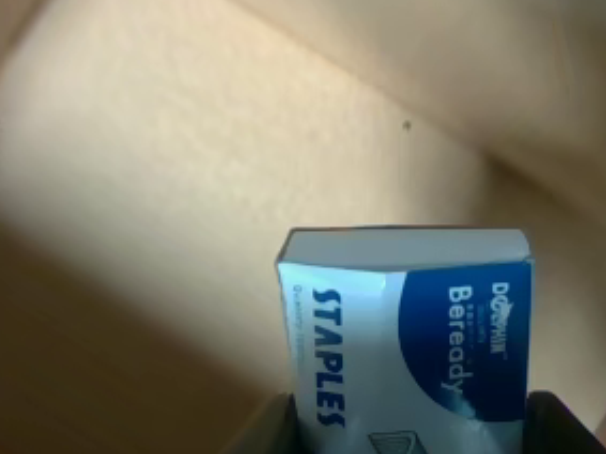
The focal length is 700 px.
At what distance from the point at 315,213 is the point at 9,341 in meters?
0.08

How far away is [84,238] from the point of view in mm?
187

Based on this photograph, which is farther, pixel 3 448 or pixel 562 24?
pixel 3 448

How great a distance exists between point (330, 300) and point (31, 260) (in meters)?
0.13

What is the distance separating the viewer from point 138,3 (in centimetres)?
18.6

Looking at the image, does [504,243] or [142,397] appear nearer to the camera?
[504,243]

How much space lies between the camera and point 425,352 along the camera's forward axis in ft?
0.26

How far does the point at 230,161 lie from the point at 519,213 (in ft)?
0.25

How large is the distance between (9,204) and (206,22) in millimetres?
68

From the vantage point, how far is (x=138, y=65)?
0.610ft

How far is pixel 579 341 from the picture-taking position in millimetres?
170

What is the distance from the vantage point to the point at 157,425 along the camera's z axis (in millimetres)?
183

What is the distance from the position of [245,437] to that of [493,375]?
0.095 ft

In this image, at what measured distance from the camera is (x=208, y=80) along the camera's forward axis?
0.18 metres

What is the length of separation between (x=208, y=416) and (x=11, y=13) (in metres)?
0.11

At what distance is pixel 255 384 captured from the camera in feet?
0.59

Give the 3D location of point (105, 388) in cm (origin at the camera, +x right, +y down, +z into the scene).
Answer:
(-4.8, 4.0, 18.5)

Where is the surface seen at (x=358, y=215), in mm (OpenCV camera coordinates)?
(15, -3, 178)

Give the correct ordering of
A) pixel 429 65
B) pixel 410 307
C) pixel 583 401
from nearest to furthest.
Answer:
pixel 410 307
pixel 429 65
pixel 583 401

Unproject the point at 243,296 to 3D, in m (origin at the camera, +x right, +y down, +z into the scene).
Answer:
(-0.014, 0.017, 0.181)

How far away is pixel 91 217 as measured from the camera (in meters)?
0.19

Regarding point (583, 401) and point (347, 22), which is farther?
point (583, 401)

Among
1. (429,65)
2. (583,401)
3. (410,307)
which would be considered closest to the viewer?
(410,307)
